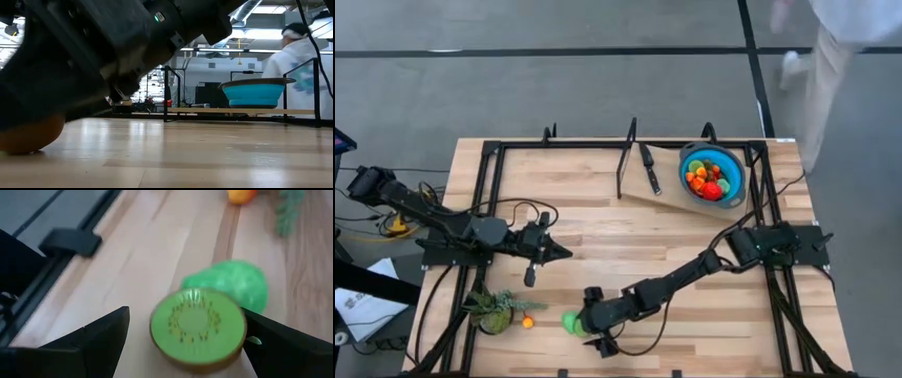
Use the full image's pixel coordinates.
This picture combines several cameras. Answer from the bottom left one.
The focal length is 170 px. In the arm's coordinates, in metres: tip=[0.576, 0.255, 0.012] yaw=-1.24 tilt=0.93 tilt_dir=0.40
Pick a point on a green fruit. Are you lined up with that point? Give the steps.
Green fruit: pixel (228, 279)
Spot straight below the gripper: (183, 313)
Offset right in the picture ≈ 0.031 m
Offset up in the picture ≈ 0.020 m
Picture right, in the arm's axes = (cos(yaw), sin(yaw)) = (cos(-1.24), sin(-1.24)) = (0.325, -0.946)
Picture up, in the arm's axes = (-sin(yaw), cos(yaw)) = (0.946, 0.325)
Move = offset right · picture right + offset up · picture up = 0.031 · (0.325, -0.946) + 0.020 · (0.946, 0.325) = (0.029, -0.023) m
New position = tip + move = (0.576, 0.255) + (0.029, -0.023) = (0.605, 0.232) m
Length of the move = √(0.029² + (-0.023)²) = 0.037 m
Lined up (within 0.02 m)? 0.037 ≥ 0.02, so no
